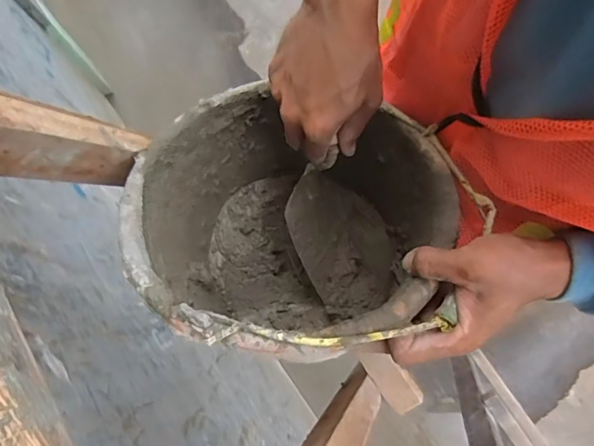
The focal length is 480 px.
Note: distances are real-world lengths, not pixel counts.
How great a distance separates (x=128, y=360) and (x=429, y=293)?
53.6cm

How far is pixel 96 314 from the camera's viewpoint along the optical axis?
0.726m

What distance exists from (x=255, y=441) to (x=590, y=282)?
89.1 centimetres

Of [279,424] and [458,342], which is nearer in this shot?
[458,342]

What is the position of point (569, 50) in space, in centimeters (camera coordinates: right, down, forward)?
(14.0, -8.8, 24.5)

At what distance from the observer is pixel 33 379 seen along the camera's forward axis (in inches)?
7.58

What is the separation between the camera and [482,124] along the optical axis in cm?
34.7

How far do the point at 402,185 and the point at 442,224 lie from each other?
0.092 metres

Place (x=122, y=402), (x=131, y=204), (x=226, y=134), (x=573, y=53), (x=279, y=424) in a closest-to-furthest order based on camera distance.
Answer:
(x=573, y=53) → (x=131, y=204) → (x=226, y=134) → (x=122, y=402) → (x=279, y=424)

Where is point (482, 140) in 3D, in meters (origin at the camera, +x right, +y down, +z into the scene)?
(0.142, -0.063, 0.364)

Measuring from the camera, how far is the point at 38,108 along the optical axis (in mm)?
364

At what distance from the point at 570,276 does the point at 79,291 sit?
652mm

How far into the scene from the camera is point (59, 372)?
534mm

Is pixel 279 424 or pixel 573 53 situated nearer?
pixel 573 53

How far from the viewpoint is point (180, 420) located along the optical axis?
758 millimetres

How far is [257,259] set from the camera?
1.811 ft

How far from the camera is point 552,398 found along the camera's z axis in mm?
2280

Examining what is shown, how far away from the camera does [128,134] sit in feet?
1.498

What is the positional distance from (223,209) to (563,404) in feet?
7.963

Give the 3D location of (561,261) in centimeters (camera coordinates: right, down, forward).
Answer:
(18.5, 2.7, 33.2)

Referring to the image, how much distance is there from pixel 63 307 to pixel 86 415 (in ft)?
0.555

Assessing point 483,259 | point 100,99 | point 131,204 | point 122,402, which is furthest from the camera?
point 100,99

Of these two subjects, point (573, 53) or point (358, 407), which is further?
point (358, 407)
